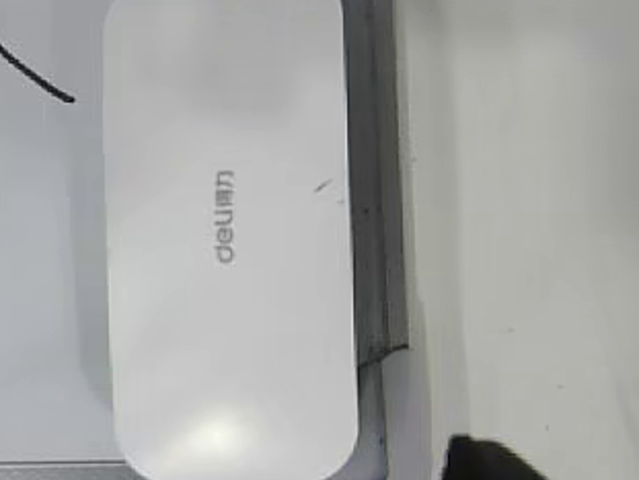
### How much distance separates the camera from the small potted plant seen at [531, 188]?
This image doesn't seem to have a small potted plant in it.

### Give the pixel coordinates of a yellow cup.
I'd need a view that shows the yellow cup, and this one doesn't.

### i need the depth for the eraser seen at [235, 286]
About 0.239m.

